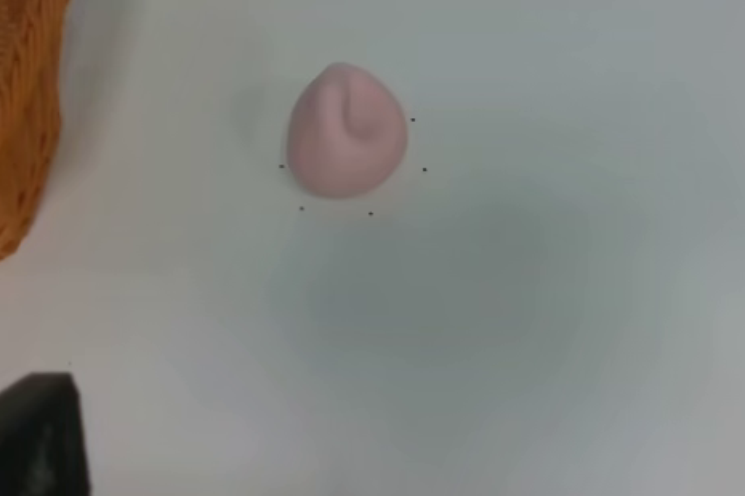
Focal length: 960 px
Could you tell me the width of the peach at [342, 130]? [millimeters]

about 66mm

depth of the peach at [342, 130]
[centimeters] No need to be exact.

about 48cm

